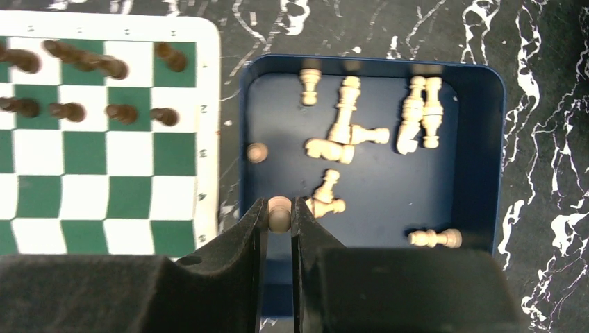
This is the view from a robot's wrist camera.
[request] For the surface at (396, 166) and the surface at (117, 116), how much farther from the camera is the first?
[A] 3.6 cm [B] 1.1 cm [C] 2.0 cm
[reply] [A] 3.6 cm
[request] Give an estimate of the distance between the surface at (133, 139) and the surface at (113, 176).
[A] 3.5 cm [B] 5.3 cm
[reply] [A] 3.5 cm
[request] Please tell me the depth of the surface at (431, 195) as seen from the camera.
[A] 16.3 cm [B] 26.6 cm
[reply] [B] 26.6 cm
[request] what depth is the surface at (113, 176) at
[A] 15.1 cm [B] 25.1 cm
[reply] [B] 25.1 cm
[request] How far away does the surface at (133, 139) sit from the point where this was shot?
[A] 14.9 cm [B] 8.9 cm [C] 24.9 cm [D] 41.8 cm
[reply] [C] 24.9 cm
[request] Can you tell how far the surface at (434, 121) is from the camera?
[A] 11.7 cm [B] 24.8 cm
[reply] [B] 24.8 cm
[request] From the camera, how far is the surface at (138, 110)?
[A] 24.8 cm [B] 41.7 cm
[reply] [A] 24.8 cm
